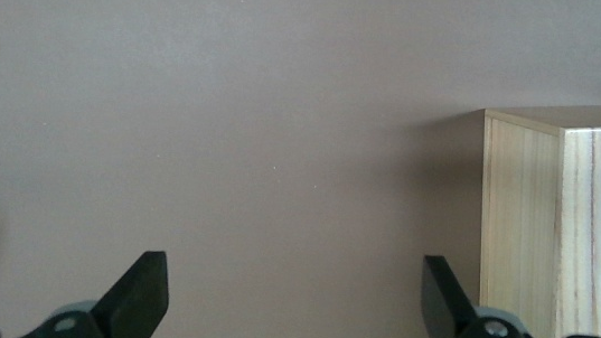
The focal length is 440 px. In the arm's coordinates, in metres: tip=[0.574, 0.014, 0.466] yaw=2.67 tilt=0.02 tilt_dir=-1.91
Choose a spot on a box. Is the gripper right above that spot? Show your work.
Box: pixel (582, 225)
Spot straight below the gripper: (317, 137)
Offset right in the picture ~ 0.267 m
Offset up in the picture ~ -0.069 m
Picture right, in the arm's axes = (cos(yaw), sin(yaw)) = (cos(2.67), sin(2.67)) = (-0.891, 0.454)
Picture up, in the arm's axes = (-sin(yaw), cos(yaw)) = (-0.454, -0.891)
Move = offset right * picture right + offset up * picture up = 0.267 * (-0.891, 0.454) + (-0.069) * (-0.454, -0.891) = (-0.207, 0.183) m
Goal = tip + move = (0.574, 0.014) + (-0.207, 0.183) = (0.367, 0.197) m
Distance to move = sqrt((-0.207)**2 + 0.183**2) = 0.276 m
Lined up (within 0.02 m)? 0.276 >= 0.02, so no
